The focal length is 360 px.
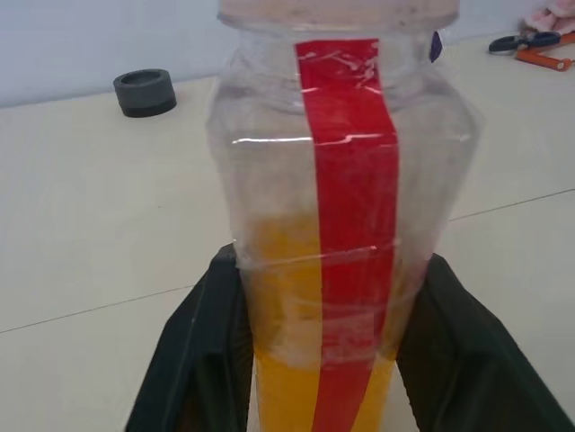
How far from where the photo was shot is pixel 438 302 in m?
0.063

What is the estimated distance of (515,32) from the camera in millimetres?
599

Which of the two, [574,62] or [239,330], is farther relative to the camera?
[574,62]

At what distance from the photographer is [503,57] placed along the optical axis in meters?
0.520

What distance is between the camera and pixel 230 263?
73 mm

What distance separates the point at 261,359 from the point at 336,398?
0.059 feet

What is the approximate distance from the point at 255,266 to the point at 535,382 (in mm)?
52

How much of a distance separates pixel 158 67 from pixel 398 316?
1.765 feet

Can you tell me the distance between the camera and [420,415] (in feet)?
0.219

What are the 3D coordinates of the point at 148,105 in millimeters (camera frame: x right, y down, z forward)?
(-168, -137, 427)

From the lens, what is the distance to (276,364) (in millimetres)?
75

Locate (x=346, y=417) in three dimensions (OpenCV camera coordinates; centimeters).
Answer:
(1.3, 4.5, 7.9)

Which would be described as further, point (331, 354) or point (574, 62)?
point (574, 62)

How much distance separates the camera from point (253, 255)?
6.6cm

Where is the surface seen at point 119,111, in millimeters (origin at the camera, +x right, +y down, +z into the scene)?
(-216, -139, 452)

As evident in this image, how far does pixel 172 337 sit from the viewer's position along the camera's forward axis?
2.42 inches

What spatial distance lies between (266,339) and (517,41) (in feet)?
2.021

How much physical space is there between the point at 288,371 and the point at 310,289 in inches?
0.87

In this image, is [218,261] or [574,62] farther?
[574,62]

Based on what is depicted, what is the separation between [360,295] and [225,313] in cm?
2.4

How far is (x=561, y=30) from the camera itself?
1.866 feet
